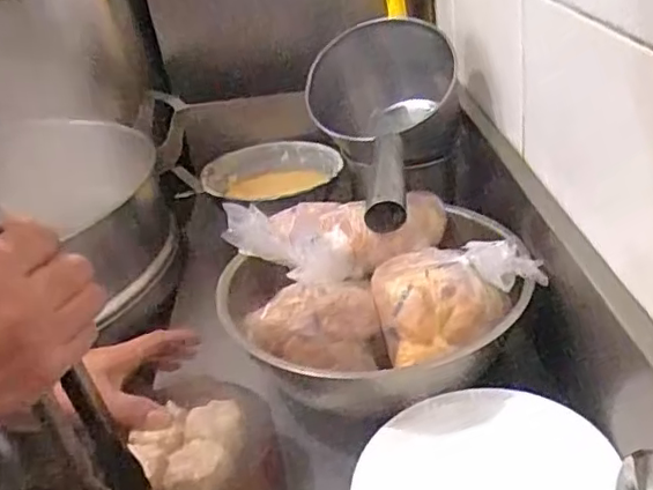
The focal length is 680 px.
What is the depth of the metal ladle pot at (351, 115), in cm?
78.7
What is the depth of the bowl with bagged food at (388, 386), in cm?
62.5
